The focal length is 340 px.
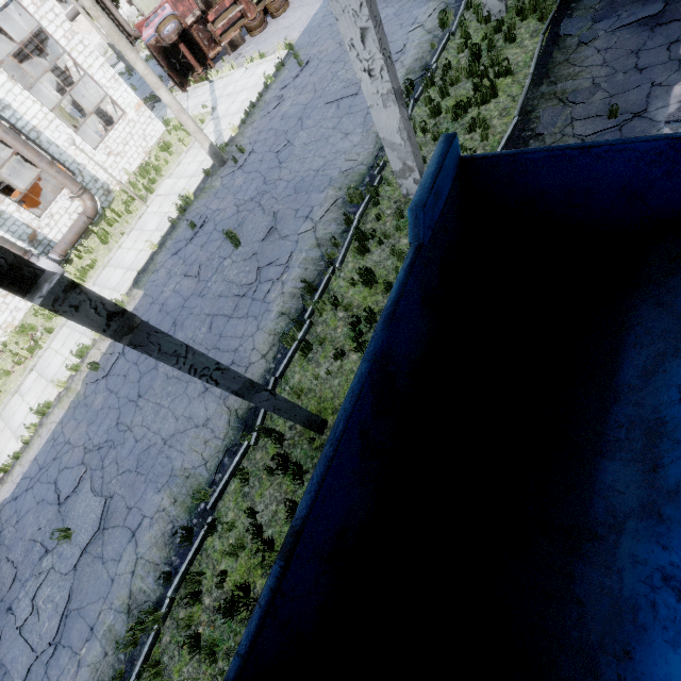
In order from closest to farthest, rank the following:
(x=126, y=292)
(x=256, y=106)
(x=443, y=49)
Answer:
(x=443, y=49) < (x=126, y=292) < (x=256, y=106)

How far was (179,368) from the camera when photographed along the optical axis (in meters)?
3.88

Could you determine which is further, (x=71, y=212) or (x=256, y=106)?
(x=71, y=212)

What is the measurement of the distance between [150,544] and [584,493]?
8.03 meters

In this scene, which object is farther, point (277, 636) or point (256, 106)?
point (256, 106)

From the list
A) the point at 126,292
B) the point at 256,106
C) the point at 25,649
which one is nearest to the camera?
the point at 25,649

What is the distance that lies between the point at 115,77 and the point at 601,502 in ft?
83.0

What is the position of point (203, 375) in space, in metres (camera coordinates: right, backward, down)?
(-1.67, -4.15, 0.42)

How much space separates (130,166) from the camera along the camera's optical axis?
19016 millimetres

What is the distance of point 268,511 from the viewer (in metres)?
6.36

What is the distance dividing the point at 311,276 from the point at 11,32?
23.6 meters

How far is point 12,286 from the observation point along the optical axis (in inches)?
109

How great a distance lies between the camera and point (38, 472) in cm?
1019

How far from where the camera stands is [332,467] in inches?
121

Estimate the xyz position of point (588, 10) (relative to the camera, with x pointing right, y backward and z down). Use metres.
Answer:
(6.25, -8.56, -8.31)

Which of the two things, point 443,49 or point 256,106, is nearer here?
point 443,49

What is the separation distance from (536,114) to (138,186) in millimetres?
18092

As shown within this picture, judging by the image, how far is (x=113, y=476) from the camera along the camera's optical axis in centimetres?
867

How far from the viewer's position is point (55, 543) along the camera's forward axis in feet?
27.9

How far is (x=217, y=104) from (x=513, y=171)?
18.9m

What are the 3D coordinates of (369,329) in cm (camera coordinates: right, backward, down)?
(61, -713, -23)

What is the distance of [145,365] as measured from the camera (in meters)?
10.2

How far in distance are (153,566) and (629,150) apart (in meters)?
9.85
